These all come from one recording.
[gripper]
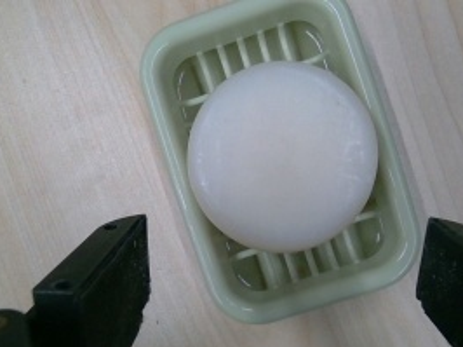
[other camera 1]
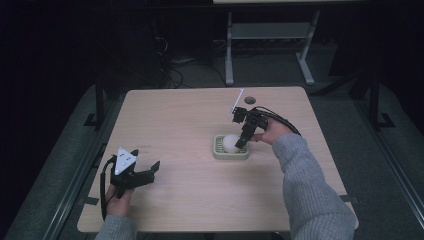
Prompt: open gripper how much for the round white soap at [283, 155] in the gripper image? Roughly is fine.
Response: 6 centimetres

